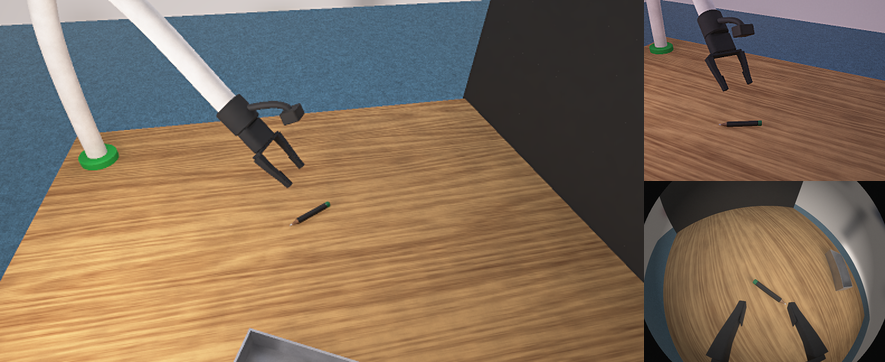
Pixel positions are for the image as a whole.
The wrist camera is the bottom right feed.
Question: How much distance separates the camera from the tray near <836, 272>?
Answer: 0.247 meters

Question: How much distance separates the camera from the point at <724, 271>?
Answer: 0.218 meters

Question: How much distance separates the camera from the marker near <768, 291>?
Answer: 0.198 meters

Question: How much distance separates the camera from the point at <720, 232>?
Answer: 0.291 meters

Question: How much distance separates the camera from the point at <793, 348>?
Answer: 0.142 meters

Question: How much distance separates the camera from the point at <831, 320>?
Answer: 0.186 meters

